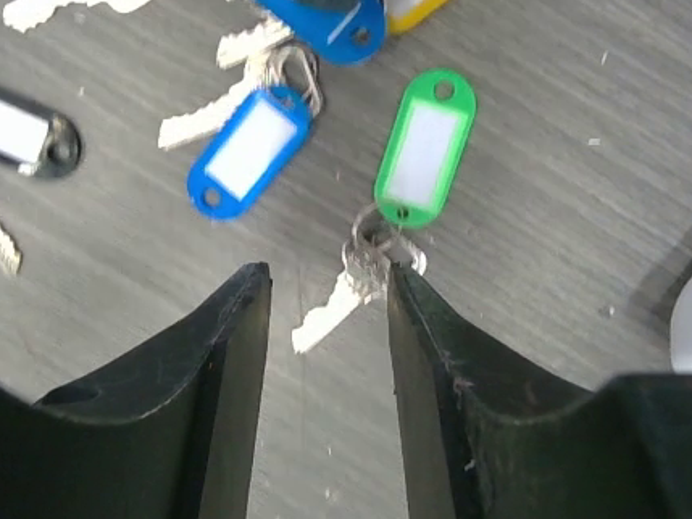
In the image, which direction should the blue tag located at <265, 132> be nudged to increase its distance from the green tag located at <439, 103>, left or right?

left

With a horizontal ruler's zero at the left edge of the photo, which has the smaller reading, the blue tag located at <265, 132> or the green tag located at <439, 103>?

the blue tag

